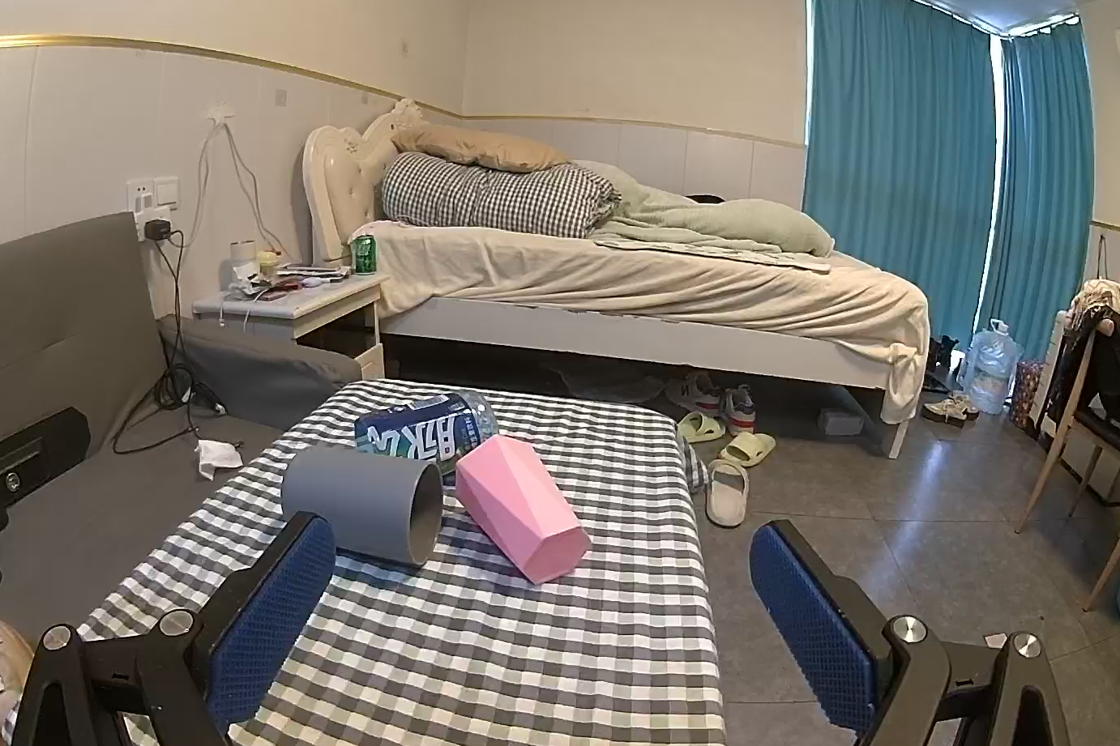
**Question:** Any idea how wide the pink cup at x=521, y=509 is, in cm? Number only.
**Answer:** 5.7

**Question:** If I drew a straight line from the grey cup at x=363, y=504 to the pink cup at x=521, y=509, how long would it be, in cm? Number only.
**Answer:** 10.0

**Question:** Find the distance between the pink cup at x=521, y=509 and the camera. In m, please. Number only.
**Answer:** 0.308

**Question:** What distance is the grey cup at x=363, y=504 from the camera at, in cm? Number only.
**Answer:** 29.1

